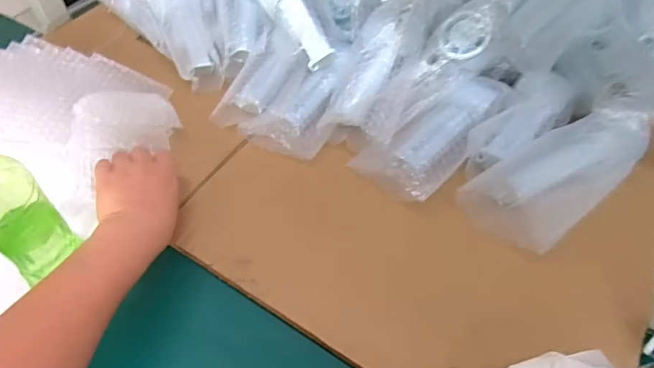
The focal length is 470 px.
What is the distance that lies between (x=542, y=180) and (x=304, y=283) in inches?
10.48

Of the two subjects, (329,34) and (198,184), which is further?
(329,34)

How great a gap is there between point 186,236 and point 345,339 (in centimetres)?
19.2

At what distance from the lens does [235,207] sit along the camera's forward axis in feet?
1.715

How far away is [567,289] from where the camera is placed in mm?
442

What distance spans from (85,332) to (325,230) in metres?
0.257

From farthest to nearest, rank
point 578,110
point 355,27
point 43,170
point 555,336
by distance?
point 355,27
point 578,110
point 43,170
point 555,336

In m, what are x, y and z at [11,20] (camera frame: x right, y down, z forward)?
(-0.593, -0.307, 0.805)

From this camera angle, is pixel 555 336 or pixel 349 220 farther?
pixel 349 220

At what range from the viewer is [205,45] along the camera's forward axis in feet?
2.094

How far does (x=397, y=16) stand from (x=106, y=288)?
0.433 meters

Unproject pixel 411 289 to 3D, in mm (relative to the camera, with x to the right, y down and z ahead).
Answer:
(79, 101, 468)

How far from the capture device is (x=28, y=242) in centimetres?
38.7

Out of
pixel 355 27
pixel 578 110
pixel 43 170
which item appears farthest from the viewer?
pixel 355 27

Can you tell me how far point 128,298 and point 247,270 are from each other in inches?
4.79

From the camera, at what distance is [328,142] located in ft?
1.876

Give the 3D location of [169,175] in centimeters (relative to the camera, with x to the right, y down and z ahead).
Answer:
(-16.6, -0.9, 47.4)

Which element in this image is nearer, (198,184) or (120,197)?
(120,197)

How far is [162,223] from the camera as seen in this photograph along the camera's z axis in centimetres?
44.7

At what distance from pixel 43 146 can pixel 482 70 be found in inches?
20.54

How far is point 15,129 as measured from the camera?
0.509m

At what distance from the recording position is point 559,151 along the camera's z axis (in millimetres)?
509

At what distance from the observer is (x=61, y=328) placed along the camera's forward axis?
32.1 cm
